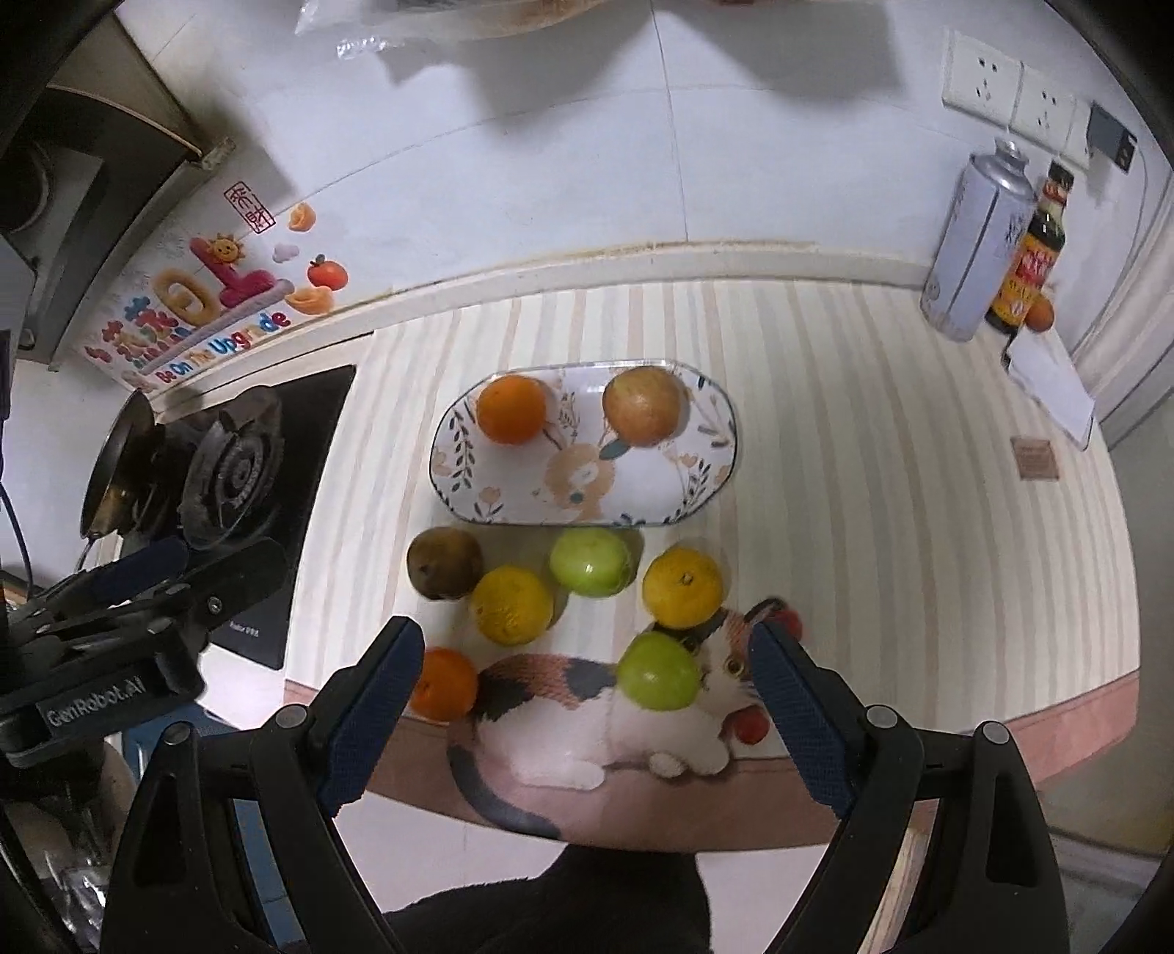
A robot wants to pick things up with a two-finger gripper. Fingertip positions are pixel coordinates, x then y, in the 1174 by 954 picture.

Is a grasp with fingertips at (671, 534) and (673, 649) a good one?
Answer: No

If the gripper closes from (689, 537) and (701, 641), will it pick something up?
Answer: Yes

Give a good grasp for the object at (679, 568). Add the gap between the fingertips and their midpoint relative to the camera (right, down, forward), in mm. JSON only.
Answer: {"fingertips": [[630, 594], [735, 585]], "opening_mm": 78, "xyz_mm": [72, 66, 320]}

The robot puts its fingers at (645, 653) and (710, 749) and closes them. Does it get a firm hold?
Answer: No

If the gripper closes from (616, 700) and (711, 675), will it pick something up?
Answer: Yes

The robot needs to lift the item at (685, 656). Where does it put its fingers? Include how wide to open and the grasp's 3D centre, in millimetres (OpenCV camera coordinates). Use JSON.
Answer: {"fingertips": [[616, 655], [706, 695]], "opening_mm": 74, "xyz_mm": [57, 130, 313]}

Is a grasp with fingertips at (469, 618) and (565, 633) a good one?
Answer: Yes

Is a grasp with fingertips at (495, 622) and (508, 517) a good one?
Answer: No

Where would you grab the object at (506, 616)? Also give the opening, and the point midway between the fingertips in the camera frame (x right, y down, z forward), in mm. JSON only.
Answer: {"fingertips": [[497, 658], [536, 561]], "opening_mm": 82, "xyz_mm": [-51, 86, 343]}

